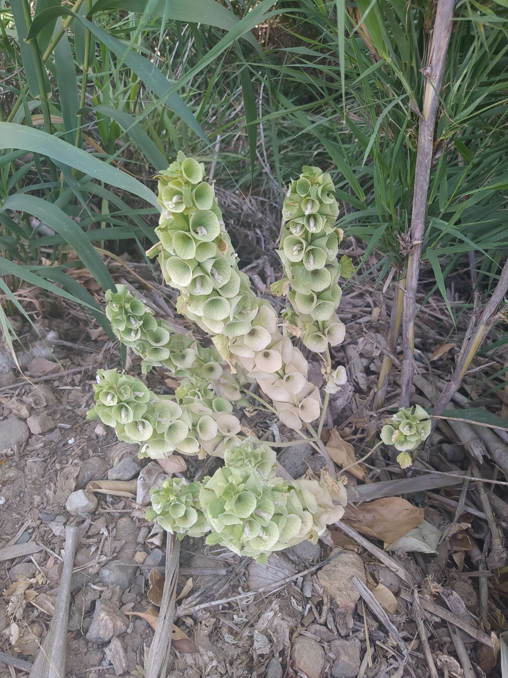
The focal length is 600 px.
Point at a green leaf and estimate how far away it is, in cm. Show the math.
Location: (130, 62)
Endpoints: (46, 9), (208, 141)
Apparent size = √((208 − 46)² + (141 − 9)²) = 209 px
Actual size ≈ 22.0 cm
Depth = focal length × actual size ÷ apparent size = 600 × 22.0 ÷ 209 = 63.2 cm
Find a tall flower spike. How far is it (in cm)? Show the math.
Location: (232, 291)
Endpoints: (160, 173), (311, 419)
Apparent size = √((311 − 160)² + (419 − 173)²) = 289 px
Actual size ≈ 24.3 cm
Depth = focal length × actual size ÷ apparent size = 600 × 24.3 ÷ 289 = 50.4 cm
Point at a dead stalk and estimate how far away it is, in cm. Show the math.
Location: (390, 345)
Endpoints: (375, 410), (402, 278)
Apparent size = √((402 − 375)² + (410 − 278)²) = 135 px
Actual size ≈ 16.7 cm
Depth = focal length × actual size ÷ apparent size = 600 × 16.7 ÷ 135 = 74.2 cm
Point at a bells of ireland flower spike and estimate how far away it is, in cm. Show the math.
Location: (312, 256)
Endpoints: (309, 167), (316, 351)
Apparent size = √((316 − 309)² + (351 − 167)²) = 184 px
Actual size ≈ 16.5 cm
Depth = focal length × actual size ÷ apparent size = 600 × 16.5 ÷ 184 = 53.8 cm
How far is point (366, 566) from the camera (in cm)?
70.7
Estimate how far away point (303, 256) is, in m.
0.535
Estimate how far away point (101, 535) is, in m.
0.732
